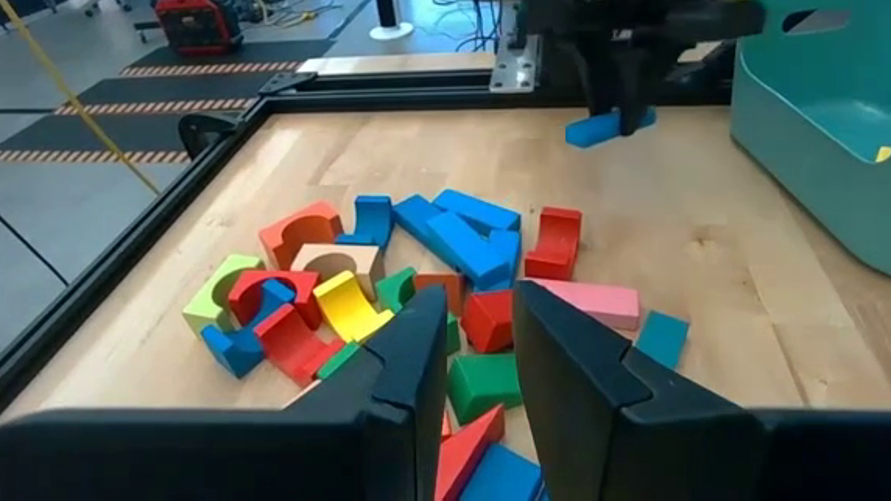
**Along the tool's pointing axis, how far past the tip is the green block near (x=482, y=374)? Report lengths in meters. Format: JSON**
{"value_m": 0.15}

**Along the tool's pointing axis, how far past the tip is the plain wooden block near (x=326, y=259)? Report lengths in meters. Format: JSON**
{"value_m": 0.24}

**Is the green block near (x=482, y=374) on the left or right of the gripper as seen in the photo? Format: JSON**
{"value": "right"}

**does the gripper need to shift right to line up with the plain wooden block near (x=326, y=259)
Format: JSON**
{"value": false}

